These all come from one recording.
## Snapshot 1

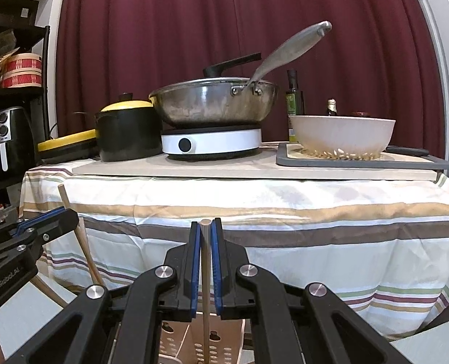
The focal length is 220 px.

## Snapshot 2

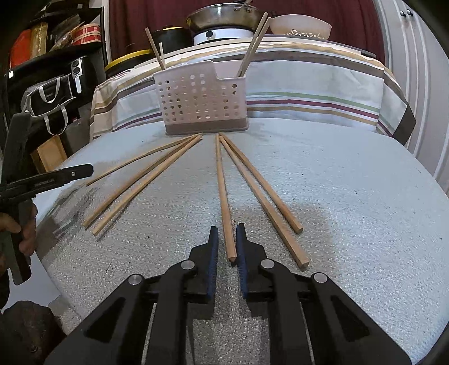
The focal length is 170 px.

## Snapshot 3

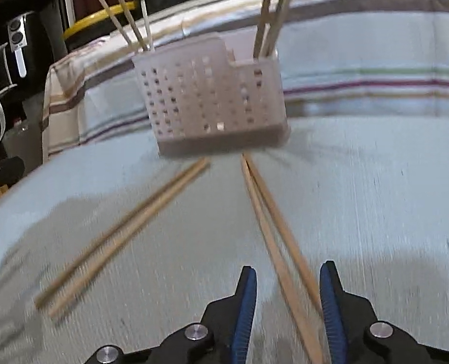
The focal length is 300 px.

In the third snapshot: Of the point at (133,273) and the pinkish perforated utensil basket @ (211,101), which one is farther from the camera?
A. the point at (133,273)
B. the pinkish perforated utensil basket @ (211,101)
B
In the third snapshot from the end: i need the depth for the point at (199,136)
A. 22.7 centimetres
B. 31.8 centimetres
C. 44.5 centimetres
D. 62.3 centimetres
C
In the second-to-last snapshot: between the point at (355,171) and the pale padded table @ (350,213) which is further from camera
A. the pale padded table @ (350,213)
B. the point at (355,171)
B
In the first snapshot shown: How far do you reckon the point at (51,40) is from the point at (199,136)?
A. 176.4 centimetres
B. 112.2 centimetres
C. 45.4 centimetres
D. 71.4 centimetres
B
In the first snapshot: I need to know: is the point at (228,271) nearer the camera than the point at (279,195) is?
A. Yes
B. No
A
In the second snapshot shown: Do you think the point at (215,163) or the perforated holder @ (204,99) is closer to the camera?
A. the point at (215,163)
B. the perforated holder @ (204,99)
A
